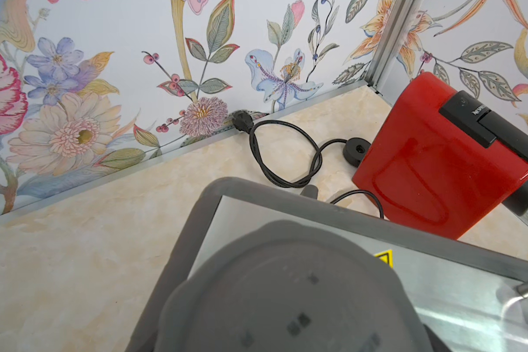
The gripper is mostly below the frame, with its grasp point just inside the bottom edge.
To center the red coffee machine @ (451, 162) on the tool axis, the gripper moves 20.6 cm to the right and 7.0 cm down.
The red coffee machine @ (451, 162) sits 38.5 cm from the camera.
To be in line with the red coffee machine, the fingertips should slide 20.6 cm to the right.
